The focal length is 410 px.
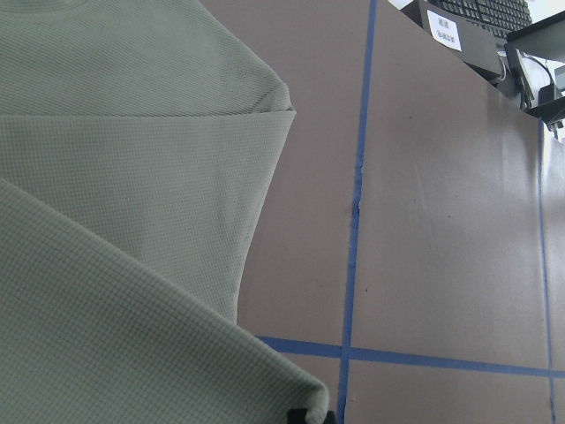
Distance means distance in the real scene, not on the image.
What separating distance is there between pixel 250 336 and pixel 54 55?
0.703 ft

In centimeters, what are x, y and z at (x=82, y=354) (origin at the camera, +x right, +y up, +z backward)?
(-8.6, -6.0, -17.5)

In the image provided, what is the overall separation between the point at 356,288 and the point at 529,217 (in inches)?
15.69

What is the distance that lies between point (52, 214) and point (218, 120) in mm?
164

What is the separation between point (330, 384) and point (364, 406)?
0.044 metres

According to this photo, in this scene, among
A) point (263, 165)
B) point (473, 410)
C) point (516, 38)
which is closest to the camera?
point (263, 165)

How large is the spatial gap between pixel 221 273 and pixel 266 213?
67mm

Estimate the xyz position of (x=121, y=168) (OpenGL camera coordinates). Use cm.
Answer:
(-10.4, 3.0, -26.5)

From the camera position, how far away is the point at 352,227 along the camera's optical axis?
15.27 inches

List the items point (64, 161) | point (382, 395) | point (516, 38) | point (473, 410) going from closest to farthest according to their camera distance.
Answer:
point (64, 161), point (382, 395), point (473, 410), point (516, 38)

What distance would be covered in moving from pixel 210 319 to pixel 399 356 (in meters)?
0.281

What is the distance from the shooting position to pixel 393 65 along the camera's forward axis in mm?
478

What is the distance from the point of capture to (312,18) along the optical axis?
409 mm

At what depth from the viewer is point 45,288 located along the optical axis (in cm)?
17.6

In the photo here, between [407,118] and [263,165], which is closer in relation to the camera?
[263,165]

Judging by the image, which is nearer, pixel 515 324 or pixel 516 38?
pixel 515 324

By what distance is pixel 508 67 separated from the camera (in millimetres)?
700

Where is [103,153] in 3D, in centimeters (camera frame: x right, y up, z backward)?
(-11.4, 3.9, -26.1)

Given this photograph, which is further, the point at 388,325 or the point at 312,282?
the point at 388,325

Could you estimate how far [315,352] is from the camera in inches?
13.19

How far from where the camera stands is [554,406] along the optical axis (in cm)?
56.4

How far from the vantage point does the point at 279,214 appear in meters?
0.339

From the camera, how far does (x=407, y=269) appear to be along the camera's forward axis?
425mm
